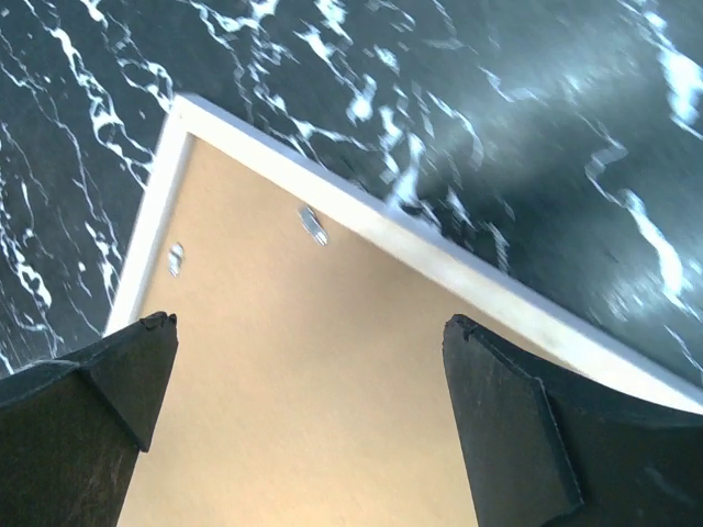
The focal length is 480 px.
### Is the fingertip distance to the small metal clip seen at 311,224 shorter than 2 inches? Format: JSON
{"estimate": false}

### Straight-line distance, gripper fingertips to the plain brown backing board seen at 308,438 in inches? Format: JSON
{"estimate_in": 7.0}

